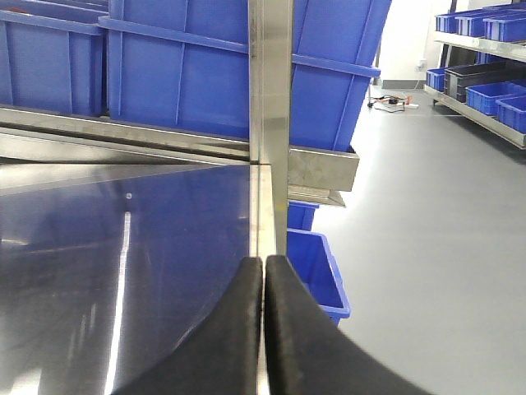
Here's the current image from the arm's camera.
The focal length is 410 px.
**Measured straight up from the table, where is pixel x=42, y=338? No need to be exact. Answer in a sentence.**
It's 0cm up.

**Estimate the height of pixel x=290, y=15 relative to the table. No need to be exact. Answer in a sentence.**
It's 23cm up.

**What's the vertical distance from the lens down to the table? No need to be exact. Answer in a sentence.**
It's 23cm up.

